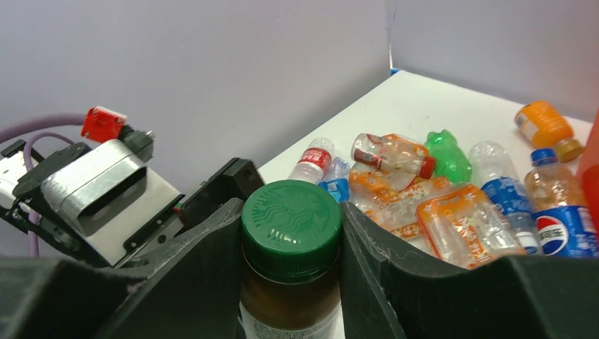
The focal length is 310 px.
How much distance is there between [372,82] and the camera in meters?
0.931

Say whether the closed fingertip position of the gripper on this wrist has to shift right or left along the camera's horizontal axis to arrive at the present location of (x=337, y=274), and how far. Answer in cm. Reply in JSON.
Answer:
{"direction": "right", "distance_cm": 1.9}

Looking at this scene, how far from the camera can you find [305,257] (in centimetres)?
10.6

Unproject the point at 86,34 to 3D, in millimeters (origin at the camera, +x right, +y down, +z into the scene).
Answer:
(-343, -219, 493)

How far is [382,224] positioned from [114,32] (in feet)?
1.816

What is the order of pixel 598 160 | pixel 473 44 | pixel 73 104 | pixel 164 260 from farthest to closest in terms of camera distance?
pixel 473 44 → pixel 73 104 → pixel 598 160 → pixel 164 260

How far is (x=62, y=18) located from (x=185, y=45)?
0.190m

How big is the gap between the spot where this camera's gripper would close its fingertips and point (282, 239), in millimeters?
42

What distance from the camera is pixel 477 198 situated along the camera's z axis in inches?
17.37

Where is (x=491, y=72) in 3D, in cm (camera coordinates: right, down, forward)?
(44.8, -22.2, 69.8)

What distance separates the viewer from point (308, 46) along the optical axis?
29.36 inches

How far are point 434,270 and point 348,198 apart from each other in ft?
1.703

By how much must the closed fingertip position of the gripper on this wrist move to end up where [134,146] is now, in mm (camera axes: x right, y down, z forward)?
(-85, -30, 17)

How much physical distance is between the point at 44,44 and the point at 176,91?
211 millimetres

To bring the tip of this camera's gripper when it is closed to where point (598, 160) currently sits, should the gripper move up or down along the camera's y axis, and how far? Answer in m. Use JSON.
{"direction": "up", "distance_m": 0.030}

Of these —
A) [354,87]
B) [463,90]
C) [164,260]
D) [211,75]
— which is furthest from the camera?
[354,87]

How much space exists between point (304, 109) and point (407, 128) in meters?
0.269

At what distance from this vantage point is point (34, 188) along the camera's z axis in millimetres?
193

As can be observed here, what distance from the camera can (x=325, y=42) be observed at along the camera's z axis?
2.517 feet

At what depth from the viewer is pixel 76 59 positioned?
500 mm

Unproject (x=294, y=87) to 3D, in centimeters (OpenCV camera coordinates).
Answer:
(-0.6, -20.7, 77.6)

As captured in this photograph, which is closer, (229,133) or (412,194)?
(412,194)

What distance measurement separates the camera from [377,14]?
0.824 meters

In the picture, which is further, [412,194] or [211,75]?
[211,75]

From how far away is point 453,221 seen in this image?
0.431m

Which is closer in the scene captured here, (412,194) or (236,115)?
(412,194)

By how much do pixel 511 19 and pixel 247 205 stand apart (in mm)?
729
